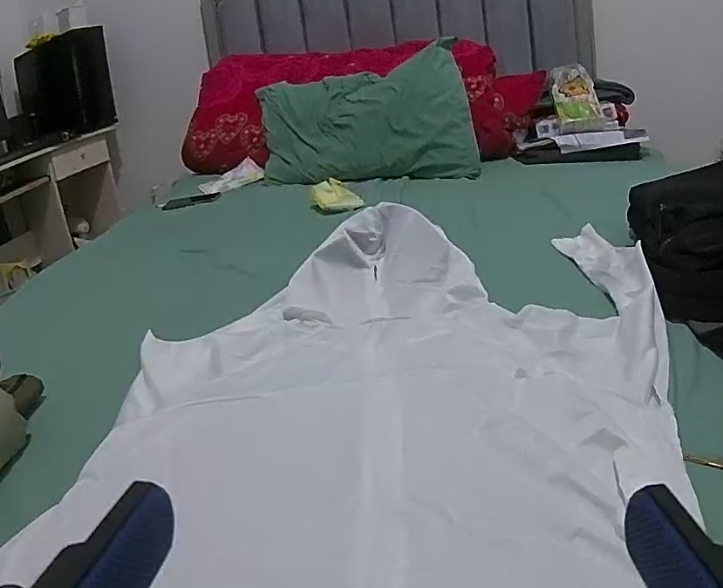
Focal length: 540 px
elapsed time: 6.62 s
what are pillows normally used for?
they're used to rest your head on while sleeping or lying down.
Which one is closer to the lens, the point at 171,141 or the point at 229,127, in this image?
the point at 229,127
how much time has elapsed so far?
6.62 seconds have elapsed.
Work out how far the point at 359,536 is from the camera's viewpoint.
roughly 0.4 m
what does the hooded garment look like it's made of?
thin woven fabric
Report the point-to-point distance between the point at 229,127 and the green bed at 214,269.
roughly 0.9 m
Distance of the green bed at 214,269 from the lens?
roughly 0.9 m
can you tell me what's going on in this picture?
a white hooded garment is spread out on a bed with green sheets, with red and green pillows by the headboard and two dark gripper fingers at the bottom edge.
